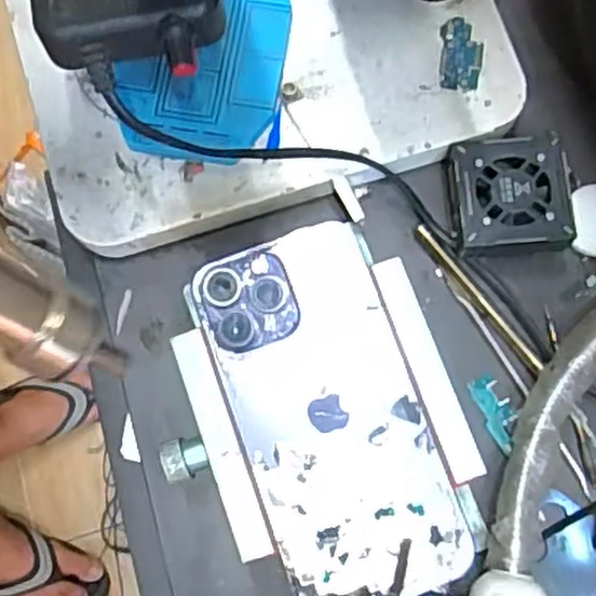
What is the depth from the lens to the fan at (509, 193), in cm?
39.6
